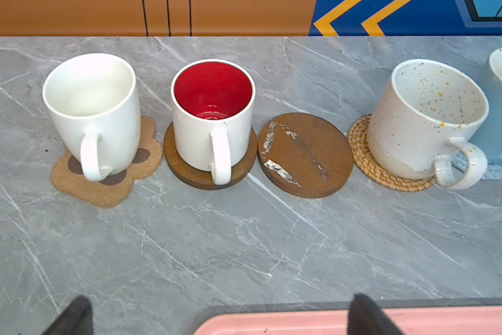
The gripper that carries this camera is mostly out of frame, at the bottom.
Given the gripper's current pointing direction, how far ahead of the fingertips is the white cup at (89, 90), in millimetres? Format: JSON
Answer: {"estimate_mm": 273}
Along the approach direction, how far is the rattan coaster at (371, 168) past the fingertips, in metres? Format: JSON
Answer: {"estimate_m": 0.270}
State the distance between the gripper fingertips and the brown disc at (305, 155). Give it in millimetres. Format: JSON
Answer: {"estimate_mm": 323}
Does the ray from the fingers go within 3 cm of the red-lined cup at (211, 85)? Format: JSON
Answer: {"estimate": false}
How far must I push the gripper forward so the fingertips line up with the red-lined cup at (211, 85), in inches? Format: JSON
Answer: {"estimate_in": 11.6}
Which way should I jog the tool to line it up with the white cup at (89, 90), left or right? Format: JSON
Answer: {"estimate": "left"}
